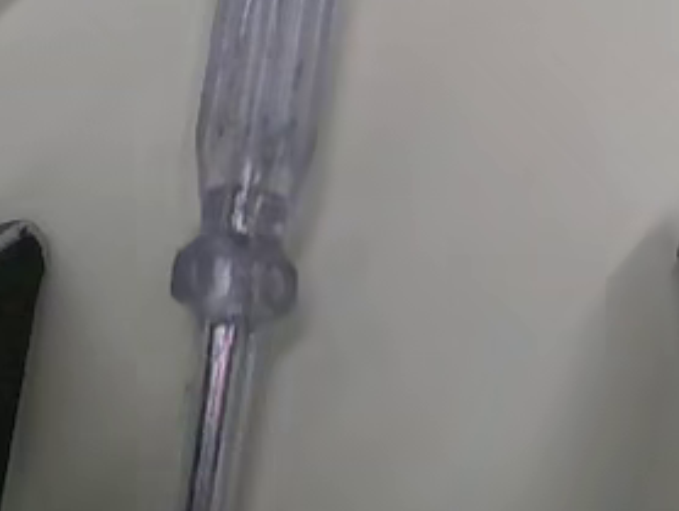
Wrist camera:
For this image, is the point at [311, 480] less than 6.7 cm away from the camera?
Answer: No.
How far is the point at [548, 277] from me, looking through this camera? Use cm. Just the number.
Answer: 10.5
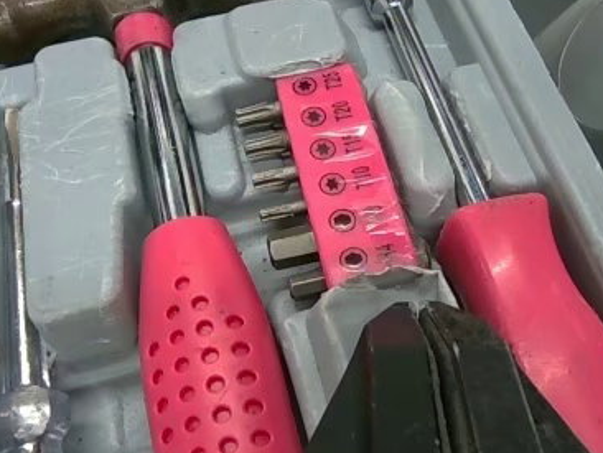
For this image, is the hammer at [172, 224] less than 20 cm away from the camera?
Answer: Yes.
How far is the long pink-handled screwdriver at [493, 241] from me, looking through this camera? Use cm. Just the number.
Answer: 10.1
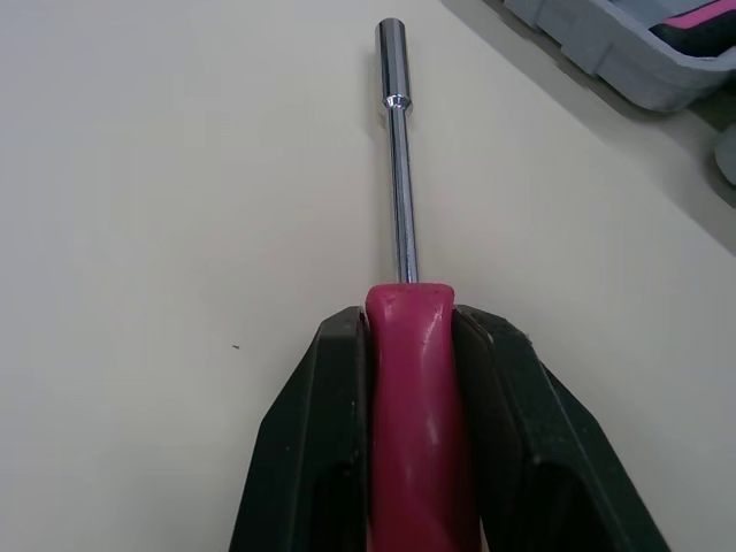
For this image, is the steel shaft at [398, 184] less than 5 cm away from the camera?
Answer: No.
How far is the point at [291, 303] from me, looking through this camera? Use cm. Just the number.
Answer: 10.2
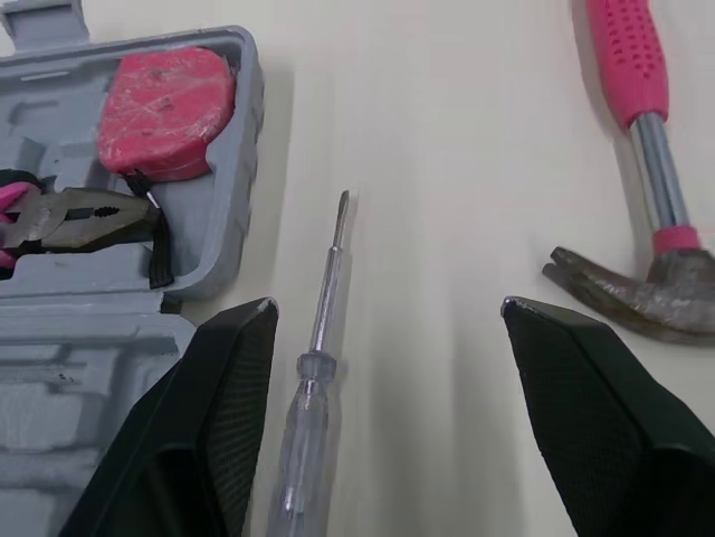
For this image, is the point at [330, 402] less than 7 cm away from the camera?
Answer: No.
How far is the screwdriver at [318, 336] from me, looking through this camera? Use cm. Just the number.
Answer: 14.5
